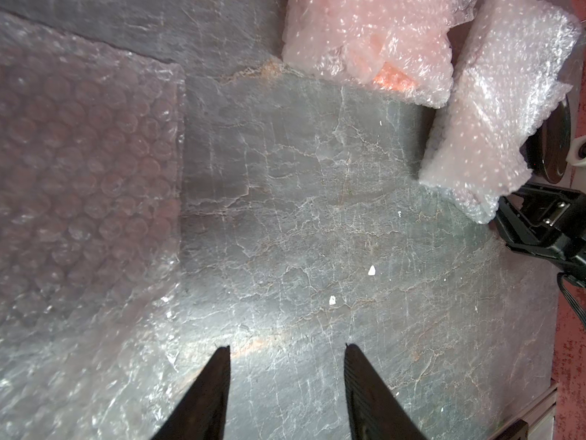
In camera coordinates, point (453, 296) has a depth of 30.0 cm.
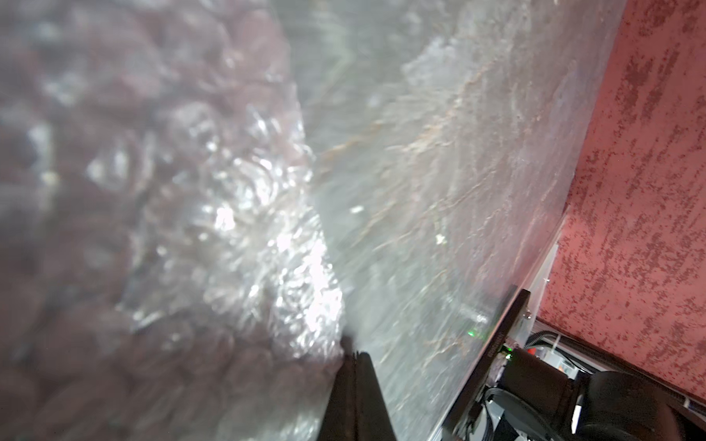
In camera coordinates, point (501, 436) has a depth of 28.2 cm.
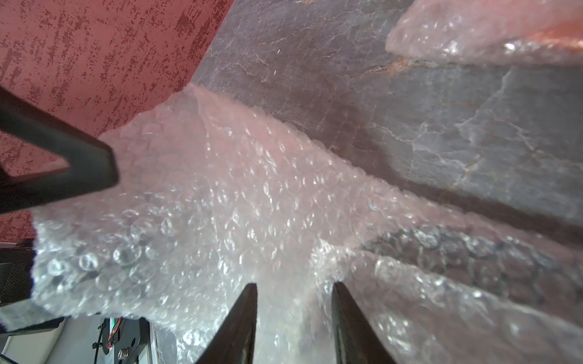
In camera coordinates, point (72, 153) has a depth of 7.1 cm.
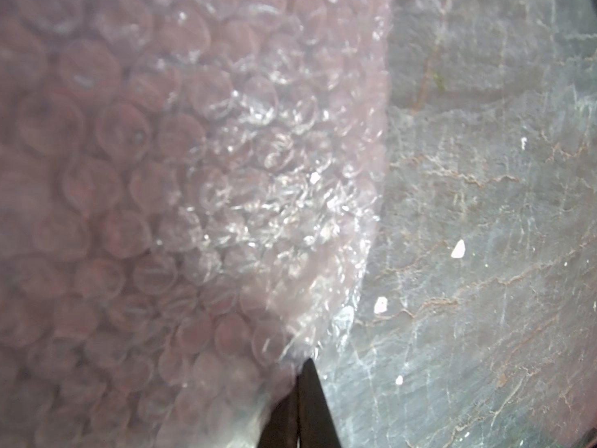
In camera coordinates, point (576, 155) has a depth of 15.9 cm.
